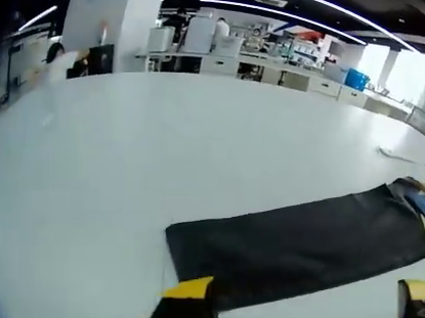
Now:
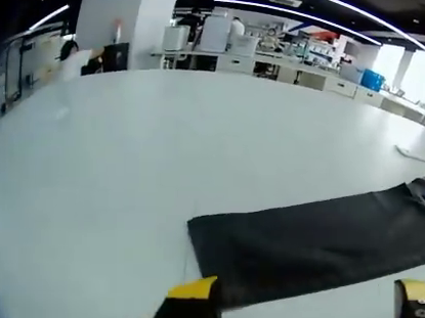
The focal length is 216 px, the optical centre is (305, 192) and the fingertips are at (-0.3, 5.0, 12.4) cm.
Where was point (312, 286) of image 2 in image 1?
[289, 292]
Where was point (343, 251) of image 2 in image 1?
[320, 255]
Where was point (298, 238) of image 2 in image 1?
[275, 243]
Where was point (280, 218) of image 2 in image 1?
[257, 223]
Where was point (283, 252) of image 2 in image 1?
[260, 257]
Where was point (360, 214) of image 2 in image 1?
[340, 216]
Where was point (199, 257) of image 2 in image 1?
[177, 264]
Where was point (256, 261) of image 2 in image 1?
[233, 267]
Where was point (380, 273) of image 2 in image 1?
[360, 276]
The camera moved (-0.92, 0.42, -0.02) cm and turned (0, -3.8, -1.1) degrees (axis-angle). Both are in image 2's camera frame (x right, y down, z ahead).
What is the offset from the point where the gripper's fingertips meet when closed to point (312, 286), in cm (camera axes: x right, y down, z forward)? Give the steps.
Match in image 1: (289, 292)
Lens distortion: too large to triangulate
Depth by eye ≈ 16.7 cm
Right of the camera ≈ 0.6 cm
Down from the camera ≈ 7.9 cm
From the fingertips = (right, down, depth) - fingertips = (0.6, 7.9, 16.7) - (-0.3, 5.0, 12.4) = (0.9, 2.9, 4.3) cm
Between the fingers? no
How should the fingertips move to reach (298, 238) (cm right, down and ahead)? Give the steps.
Match in image 1: (275, 243)
Lens distortion: small
Corrected for the turn = (275, 243) rotated by (0, 3.8, 1.1) degrees = (289, 242)
Shift in x = 289 - 298 = -9 px, too small to triangulate
Depth by eye ≈ 20.6 cm
Right of the camera = (x - centre x) * depth / focal length = (298 - 305) * 20.6 / 216 = -0.7 cm
Down from the camera = (y - centre y) * depth / focal length = (238 - 192) * 20.6 / 216 = 4.4 cm
From the fingertips = (right, down, depth) - fingertips = (-0.7, 4.4, 20.6) - (-0.3, 5.0, 12.4) = (-0.4, -0.6, 8.2) cm
Between the fingers? no
